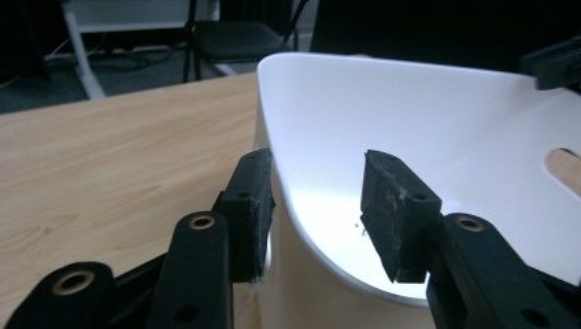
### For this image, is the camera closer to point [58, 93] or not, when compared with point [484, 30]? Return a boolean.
false

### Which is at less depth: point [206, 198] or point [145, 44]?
point [206, 198]

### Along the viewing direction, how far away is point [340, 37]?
about 52.2 in

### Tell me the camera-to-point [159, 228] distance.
about 10.1 in

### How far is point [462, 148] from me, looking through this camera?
about 11.0 in

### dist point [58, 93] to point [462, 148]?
about 70.0 in

